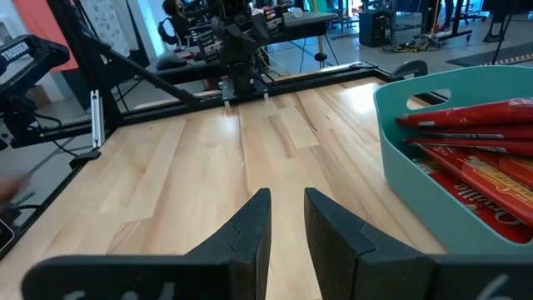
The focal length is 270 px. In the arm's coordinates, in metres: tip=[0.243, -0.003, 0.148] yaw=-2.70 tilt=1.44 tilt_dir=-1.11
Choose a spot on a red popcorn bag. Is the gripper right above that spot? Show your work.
Red popcorn bag: at (510, 112)
Where the gripper would land: below the image
Error right in the image: about 0.194 m
Error up in the image: about 0.129 m
Image right, in the arm's axes = (cos(yaw), sin(yaw)) = (cos(-2.70), sin(-2.70)) = (-0.904, -0.427)
Image up, in the arm's axes = (-sin(yaw), cos(yaw)) = (0.427, -0.904)
Move = error right * image right + error up * image up = 0.194 * (-0.904, -0.427) + 0.129 * (0.427, -0.904) = (-0.120, -0.199) m
Target = tip + move = (0.243, -0.003) + (-0.120, -0.199) = (0.123, -0.202) m
Length of the move = sqrt((-0.120)^2 + (-0.199)^2) = 0.232 m
Lined up (within 0.02 m)? 0.232 >= 0.02, so no
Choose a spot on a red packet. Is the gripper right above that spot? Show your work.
Red packet: at (487, 211)
Where the gripper would land: below the image
Error right in the image: about 0.160 m
Error up in the image: about 0.085 m
Image right, in the arm's axes = (cos(yaw), sin(yaw)) = (cos(-2.70), sin(-2.70)) = (-0.904, -0.427)
Image up, in the arm's axes = (-sin(yaw), cos(yaw)) = (0.427, -0.904)
Move = error right * image right + error up * image up = 0.160 * (-0.904, -0.427) + 0.085 * (0.427, -0.904) = (-0.108, -0.145) m
Target = tip + move = (0.243, -0.003) + (-0.108, -0.145) = (0.135, -0.148) m
Length of the move = sqrt((-0.108)^2 + (-0.145)^2) = 0.181 m
Lined up (within 0.02 m)? 0.181 >= 0.02, so no
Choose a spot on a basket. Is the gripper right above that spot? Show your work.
Basket: at (478, 84)
Where the gripper would land: below the image
Error right in the image: about 0.256 m
Error up in the image: about 0.253 m
Image right, in the arm's axes = (cos(yaw), sin(yaw)) = (cos(-2.70), sin(-2.70)) = (-0.904, -0.427)
Image up, in the arm's axes = (-sin(yaw), cos(yaw)) = (0.427, -0.904)
Move = error right * image right + error up * image up = 0.256 * (-0.904, -0.427) + 0.253 * (0.427, -0.904) = (-0.123, -0.338) m
Target = tip + move = (0.243, -0.003) + (-0.123, -0.338) = (0.120, -0.341) m
Length of the move = sqrt((-0.123)^2 + (-0.338)^2) = 0.360 m
Lined up (within 0.02 m)? 0.360 >= 0.02, so no
